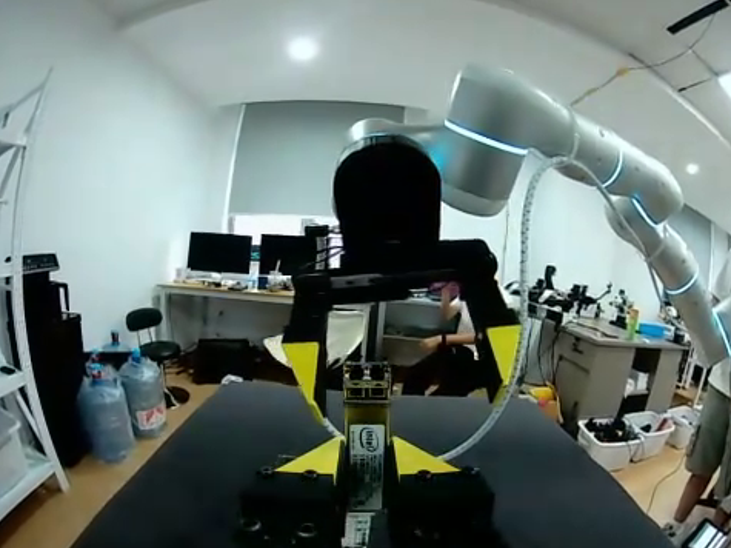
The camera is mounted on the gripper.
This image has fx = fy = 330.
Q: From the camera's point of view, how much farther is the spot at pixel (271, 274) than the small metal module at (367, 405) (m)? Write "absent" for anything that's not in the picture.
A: 2.47
